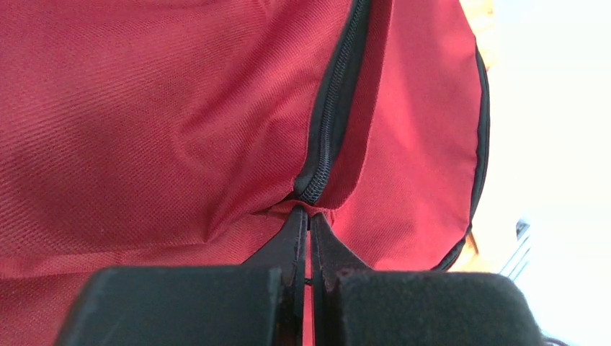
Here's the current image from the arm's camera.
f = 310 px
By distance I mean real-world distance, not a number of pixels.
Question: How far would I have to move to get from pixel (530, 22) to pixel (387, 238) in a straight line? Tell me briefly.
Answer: distance from pixel (530, 22) to pixel (387, 238) is roughly 0.497 m

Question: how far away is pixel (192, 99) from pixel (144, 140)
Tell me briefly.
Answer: The Euclidean distance from pixel (144, 140) to pixel (192, 99) measures 0.024 m.

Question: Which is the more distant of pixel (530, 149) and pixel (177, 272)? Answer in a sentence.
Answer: Out of pixel (530, 149) and pixel (177, 272), the one further from the camera is pixel (530, 149).

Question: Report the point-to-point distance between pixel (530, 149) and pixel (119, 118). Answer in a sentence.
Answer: In the real scene, pixel (530, 149) and pixel (119, 118) are separated by 0.662 m, point to point.

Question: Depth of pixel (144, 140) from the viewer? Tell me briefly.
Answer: Pixel (144, 140) has a depth from the camera of 0.111 m.

